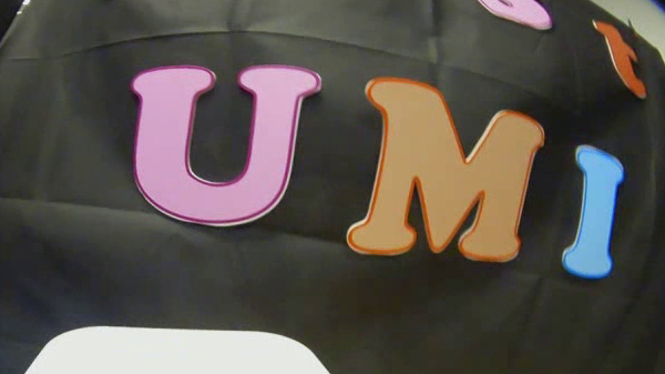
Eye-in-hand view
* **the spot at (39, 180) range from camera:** 19 in
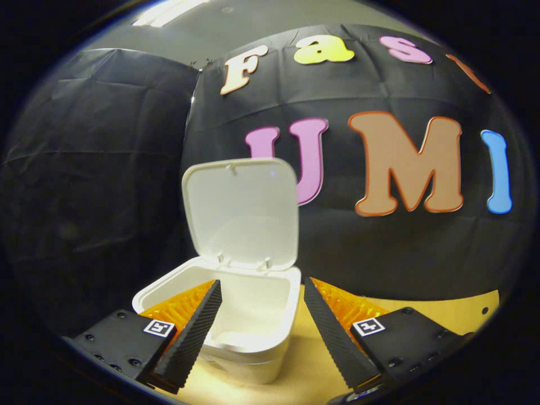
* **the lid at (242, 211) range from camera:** 11 in
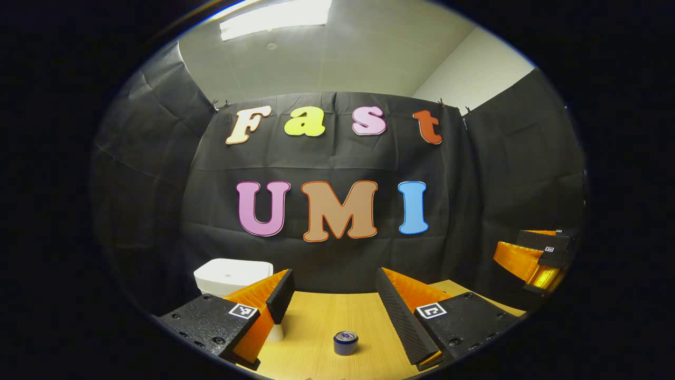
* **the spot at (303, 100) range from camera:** 34 in
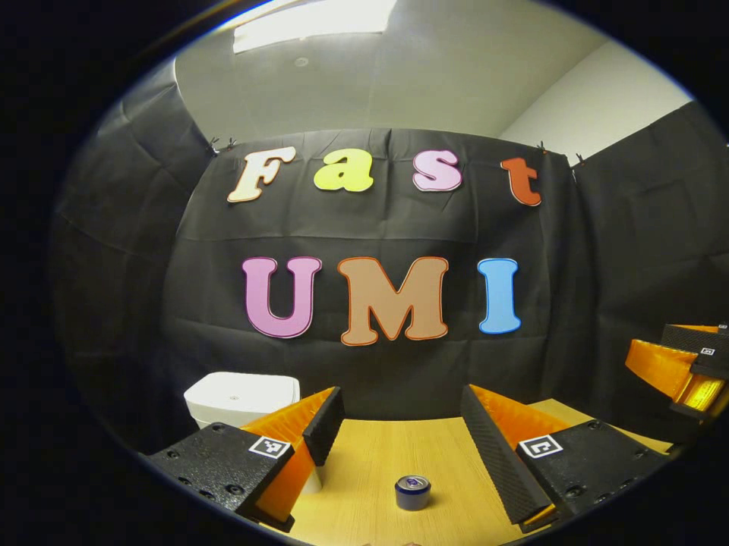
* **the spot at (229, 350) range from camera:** 28 in
